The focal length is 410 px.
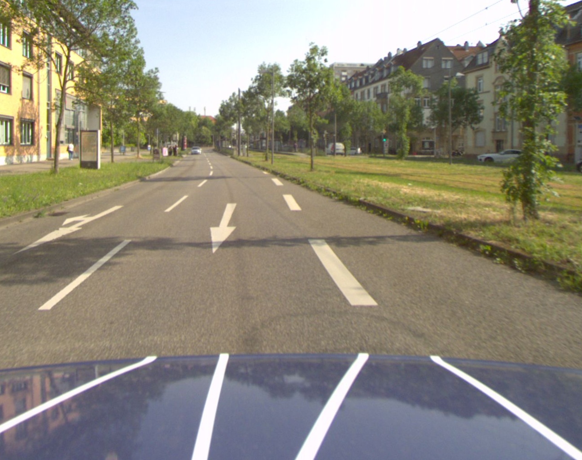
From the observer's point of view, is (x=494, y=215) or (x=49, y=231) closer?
(x=49, y=231)

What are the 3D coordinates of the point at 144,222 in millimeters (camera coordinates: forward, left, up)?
(8837, 3257, 138)

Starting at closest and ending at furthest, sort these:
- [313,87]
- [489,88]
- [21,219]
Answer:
[21,219]
[313,87]
[489,88]

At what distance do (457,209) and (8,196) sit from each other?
38.1 feet

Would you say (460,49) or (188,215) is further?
(460,49)

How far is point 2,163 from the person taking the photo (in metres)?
24.1

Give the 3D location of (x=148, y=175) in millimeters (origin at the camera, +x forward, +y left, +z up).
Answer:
(19874, 7308, 2679)

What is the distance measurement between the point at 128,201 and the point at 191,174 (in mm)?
10988

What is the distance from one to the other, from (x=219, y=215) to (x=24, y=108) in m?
25.9

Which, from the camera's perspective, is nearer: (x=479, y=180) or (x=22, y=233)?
(x=22, y=233)

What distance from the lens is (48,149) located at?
31753mm

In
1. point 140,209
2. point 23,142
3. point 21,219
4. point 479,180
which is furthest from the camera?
point 23,142

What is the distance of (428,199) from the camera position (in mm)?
11819

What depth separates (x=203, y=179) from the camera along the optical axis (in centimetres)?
1942

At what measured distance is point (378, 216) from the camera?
9421mm

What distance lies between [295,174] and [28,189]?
38.6 ft

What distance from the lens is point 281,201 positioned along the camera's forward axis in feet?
40.1

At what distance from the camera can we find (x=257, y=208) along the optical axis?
35.7ft

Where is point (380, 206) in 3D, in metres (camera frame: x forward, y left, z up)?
(10.08, -1.97, 0.61)

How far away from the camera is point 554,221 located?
354 inches

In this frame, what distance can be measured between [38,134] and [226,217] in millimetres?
28163

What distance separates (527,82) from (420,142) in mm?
72980

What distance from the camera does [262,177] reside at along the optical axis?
2089 centimetres
